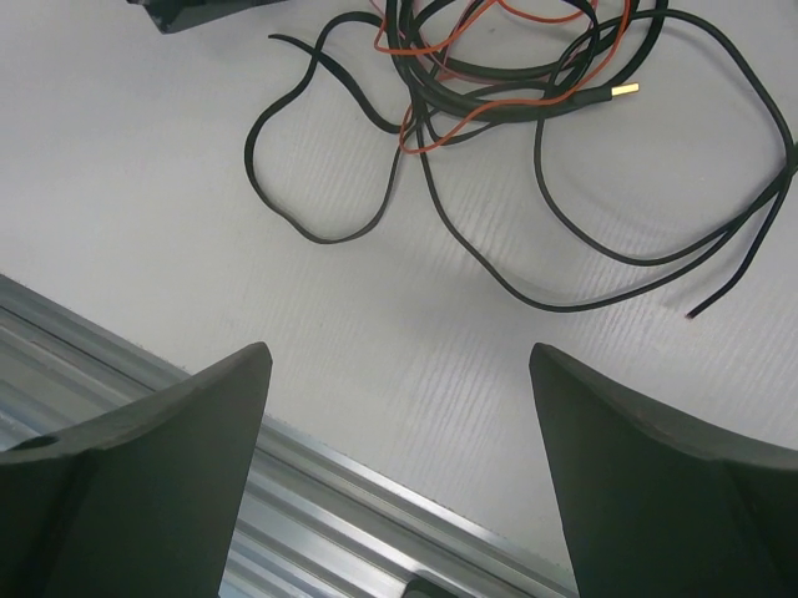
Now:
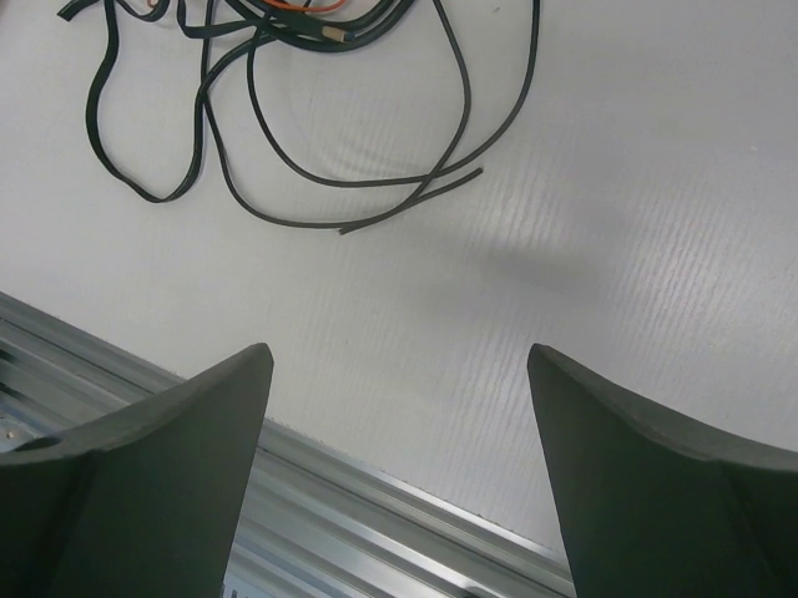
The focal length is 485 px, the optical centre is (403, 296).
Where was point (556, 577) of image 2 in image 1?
[500, 564]
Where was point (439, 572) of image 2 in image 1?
[391, 556]
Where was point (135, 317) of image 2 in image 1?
[104, 287]
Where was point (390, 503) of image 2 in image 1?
[349, 487]
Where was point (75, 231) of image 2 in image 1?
[49, 194]
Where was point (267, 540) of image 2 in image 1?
hidden
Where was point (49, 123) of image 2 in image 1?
[33, 83]
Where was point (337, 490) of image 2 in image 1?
[297, 472]
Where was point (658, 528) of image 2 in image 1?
on the gripper
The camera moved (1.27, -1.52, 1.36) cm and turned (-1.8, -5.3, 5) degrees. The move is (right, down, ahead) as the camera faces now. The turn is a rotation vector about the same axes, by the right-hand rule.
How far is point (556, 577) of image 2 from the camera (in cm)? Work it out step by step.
Match in image 1: (500, 564)
Lens distortion: small
Corrected for the turn = (500, 564) rotated by (1.8, 5.3, -5) degrees = (568, 539)
Shift in y = 539 - 577 = -38 px
Pixels from centre = 539 - 296 = 243 px
Depth = (focal length × move down - pixels from centre × move ahead) / shift = (485 × (-1.52) - 243 × 1.36) / (-38) = (-737.2 - 330.48) / (-38) = -1067.68 / (-38) = 28.1 cm
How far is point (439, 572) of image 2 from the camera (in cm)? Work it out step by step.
Match in image 1: (391, 556)
Lens distortion: small
Corrected for the turn = (391, 556) rotated by (1.8, 5.3, -5) degrees = (458, 536)
Shift in y = 536 - 572 = -36 px
Pixels from centre = 536 - 296 = 240 px
Depth = (focal length × move down - pixels from centre × move ahead) / shift = (485 × (-1.52) - 240 × 1.36) / (-36) = (-737.2 - 326.4) / (-36) = -1063.6 / (-36) = 29.5 cm
